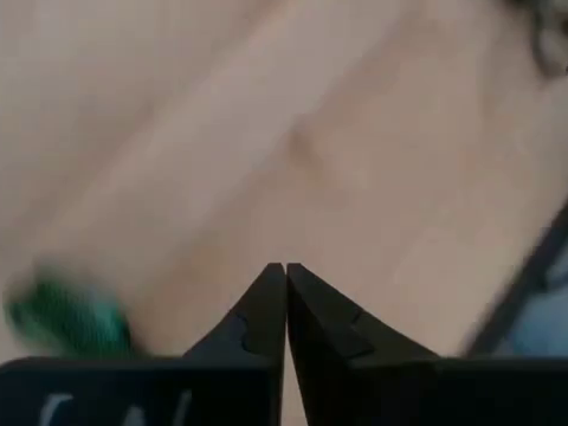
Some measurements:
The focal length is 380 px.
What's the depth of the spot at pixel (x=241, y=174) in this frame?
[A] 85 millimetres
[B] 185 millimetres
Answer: [B]
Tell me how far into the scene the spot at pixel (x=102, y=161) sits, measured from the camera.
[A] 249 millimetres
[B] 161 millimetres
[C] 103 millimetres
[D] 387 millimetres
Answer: [B]
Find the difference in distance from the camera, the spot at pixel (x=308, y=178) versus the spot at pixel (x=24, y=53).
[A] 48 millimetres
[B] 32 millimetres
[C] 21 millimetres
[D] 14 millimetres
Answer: [A]
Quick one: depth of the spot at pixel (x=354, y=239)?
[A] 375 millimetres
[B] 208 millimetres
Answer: [B]
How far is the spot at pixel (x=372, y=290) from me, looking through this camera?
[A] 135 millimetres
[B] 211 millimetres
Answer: [B]
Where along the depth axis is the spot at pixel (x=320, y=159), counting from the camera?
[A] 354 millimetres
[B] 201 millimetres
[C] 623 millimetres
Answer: [B]
